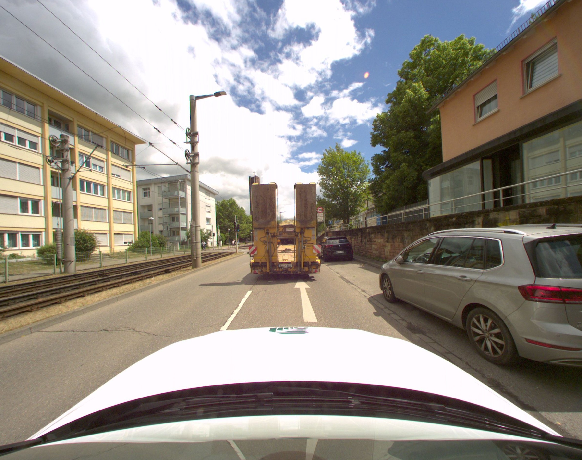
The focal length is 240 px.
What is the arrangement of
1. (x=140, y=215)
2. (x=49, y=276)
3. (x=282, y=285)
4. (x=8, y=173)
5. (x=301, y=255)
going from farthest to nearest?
(x=140, y=215), (x=8, y=173), (x=49, y=276), (x=301, y=255), (x=282, y=285)

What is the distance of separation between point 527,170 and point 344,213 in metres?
17.0

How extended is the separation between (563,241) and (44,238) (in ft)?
95.2

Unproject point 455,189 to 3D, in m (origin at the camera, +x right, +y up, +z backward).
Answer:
(7.70, 1.84, -11.40)

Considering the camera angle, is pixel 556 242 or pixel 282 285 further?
pixel 282 285

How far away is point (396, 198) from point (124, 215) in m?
29.9

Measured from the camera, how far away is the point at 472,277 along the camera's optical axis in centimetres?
304

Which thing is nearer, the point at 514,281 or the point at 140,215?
the point at 514,281

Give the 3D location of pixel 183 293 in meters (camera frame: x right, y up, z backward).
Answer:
(-3.11, -1.80, -6.70)

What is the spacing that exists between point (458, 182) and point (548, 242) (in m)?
10.2

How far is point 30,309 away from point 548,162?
15.9 metres

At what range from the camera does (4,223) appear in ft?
55.2

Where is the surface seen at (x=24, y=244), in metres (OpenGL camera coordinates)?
(-21.00, -1.13, -18.16)

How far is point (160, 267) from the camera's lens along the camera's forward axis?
14739 millimetres

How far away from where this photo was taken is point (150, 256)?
25464mm

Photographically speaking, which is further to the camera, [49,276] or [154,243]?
[154,243]

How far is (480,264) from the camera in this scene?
299 cm

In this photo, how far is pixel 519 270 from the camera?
2.57 metres

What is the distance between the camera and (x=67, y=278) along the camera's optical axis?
38.1 feet

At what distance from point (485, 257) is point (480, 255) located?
0.34 ft

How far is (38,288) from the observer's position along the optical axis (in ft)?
29.0

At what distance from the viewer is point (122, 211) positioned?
27992mm

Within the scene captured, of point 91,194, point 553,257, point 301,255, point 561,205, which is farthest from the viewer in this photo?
point 91,194
